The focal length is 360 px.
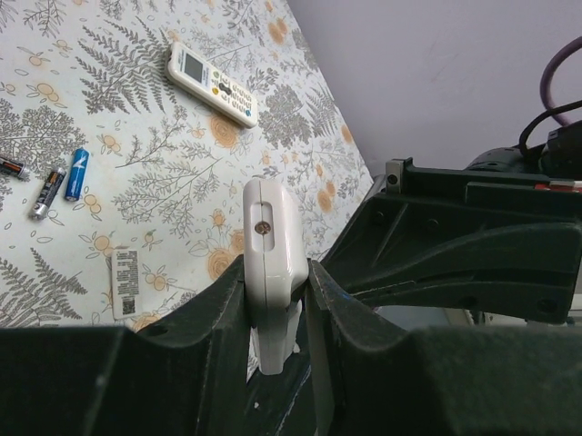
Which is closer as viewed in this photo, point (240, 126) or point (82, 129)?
point (82, 129)

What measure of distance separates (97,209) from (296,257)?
0.239m

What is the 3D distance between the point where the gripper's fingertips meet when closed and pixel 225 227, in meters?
0.259

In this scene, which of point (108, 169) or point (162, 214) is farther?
point (162, 214)

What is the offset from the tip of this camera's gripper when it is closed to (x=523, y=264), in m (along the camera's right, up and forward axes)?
(0.107, -0.001, 0.007)

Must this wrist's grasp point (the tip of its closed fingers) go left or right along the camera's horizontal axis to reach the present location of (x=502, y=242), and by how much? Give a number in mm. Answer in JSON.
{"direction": "right", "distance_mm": 97}

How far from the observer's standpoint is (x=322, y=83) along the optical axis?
711mm

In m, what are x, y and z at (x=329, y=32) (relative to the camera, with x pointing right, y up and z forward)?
(0.094, 0.388, 0.726)

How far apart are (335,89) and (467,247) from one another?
2.249 ft

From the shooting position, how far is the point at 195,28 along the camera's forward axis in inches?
17.69

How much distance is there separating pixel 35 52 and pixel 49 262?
6.79 inches

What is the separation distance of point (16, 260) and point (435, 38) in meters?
0.722

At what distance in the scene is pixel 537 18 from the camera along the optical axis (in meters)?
0.582

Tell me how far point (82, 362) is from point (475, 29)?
2.548ft

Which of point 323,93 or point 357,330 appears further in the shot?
point 323,93

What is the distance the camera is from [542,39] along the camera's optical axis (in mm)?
592

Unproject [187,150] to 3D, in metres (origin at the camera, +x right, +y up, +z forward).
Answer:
(-0.104, 0.077, 0.386)

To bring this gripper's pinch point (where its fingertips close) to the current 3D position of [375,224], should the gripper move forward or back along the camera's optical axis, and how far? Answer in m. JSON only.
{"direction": "forward", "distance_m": 0.049}

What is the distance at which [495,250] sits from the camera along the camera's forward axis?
0.512ft

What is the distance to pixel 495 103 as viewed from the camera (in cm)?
66.3

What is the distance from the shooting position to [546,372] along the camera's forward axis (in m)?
0.031

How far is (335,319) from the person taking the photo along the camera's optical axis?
0.082 meters

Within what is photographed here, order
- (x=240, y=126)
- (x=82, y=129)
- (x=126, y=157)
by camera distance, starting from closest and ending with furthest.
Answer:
(x=82, y=129), (x=126, y=157), (x=240, y=126)

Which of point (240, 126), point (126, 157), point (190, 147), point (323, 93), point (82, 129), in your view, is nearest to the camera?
point (82, 129)

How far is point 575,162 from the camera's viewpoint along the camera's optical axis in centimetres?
20.3

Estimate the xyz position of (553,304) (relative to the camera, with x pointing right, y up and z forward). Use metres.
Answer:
(0.122, -0.038, 0.159)

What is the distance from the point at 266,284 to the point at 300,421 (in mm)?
370
